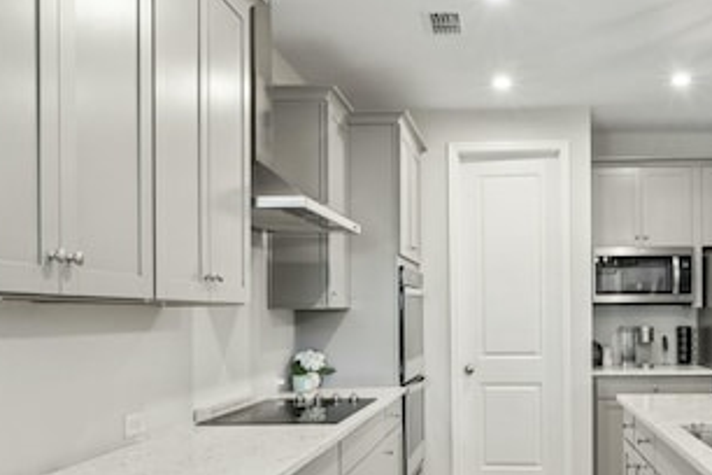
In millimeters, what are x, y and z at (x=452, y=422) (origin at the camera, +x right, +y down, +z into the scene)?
(674, 1276, 4488)

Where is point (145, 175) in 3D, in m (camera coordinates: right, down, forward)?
(-0.51, -0.15, 1.87)

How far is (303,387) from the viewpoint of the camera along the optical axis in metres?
3.55

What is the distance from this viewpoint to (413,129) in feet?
14.3

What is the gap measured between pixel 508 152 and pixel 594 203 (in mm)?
895

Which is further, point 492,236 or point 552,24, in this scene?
point 492,236

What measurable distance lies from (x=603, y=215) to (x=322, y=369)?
2.53 m

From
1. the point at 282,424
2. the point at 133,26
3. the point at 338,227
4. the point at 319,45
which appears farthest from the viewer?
the point at 319,45

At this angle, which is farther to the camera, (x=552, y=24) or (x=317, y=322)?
(x=317, y=322)

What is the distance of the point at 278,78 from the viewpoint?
12.9ft

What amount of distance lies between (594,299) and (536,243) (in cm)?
64

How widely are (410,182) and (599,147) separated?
184cm

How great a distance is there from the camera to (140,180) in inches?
72.9

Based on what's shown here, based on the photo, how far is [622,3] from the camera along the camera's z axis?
9.71 feet

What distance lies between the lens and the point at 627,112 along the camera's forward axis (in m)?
4.63

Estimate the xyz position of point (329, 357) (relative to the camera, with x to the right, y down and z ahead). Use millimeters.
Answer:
(-135, 715, 4015)

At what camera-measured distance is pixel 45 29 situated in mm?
1516

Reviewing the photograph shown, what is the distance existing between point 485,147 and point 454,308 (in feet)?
3.72

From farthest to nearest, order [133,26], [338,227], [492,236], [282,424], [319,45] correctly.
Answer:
[492,236]
[319,45]
[338,227]
[282,424]
[133,26]

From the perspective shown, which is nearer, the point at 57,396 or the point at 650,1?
the point at 57,396

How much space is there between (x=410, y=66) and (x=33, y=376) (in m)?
2.66

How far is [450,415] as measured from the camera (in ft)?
14.8

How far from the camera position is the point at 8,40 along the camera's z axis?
1.41m
